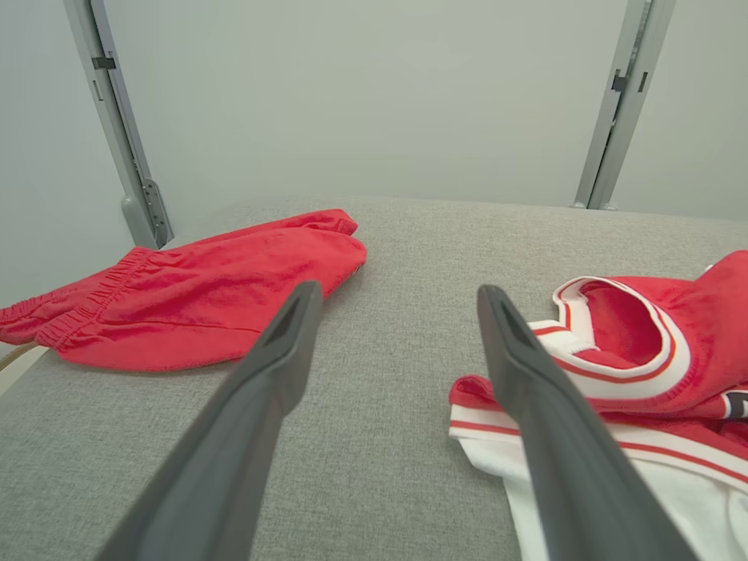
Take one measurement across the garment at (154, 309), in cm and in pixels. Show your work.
True size ≈ 28.1 cm
Endpoints: (1, 340), (357, 269)
Apparent size = √((357 − 1)² + (340 − 269)²) = 363 px
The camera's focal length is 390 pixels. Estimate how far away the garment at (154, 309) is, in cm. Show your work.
Distance = focal length × true size / apparent size = 390 × 28.1 / 363 = 30.2 cm
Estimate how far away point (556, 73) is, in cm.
71.4
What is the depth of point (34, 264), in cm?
59.4
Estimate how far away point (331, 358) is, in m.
0.260
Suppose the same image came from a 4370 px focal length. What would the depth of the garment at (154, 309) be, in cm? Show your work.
Distance = focal length × true size / apparent size = 4370 × 28.1 / 363 = 338.3 cm
